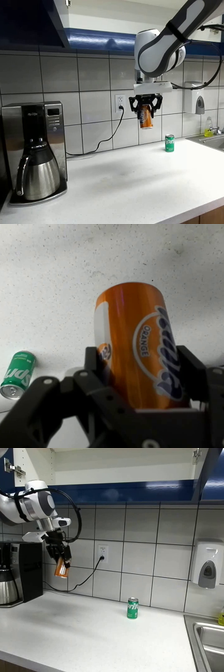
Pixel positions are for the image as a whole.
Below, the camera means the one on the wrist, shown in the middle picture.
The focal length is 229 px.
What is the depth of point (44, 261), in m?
0.403
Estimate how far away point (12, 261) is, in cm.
40.5
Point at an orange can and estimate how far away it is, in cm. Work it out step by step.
Pixel: (132, 327)
Endpoints: (102, 358), (173, 339)
Size in pixels = √((173 - 102)² + (358 - 339)²) = 73 px
Real size ≈ 4.8 cm
Depth = focal length · real size / size in pixels = 229 · 4.8 / 73 = 15.1 cm
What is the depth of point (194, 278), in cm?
41.5
